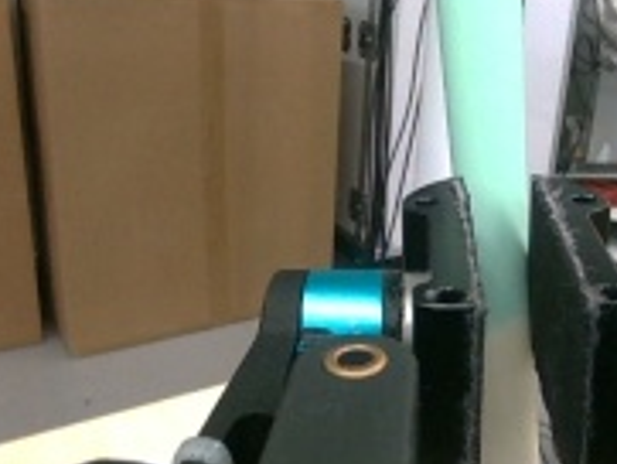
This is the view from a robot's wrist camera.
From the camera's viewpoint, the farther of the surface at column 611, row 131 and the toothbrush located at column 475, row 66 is the surface at column 611, row 131.
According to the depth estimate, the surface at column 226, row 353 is 207 cm from the camera.
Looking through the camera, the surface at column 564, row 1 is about 244 cm away.
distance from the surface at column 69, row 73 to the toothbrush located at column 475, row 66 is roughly 180 cm
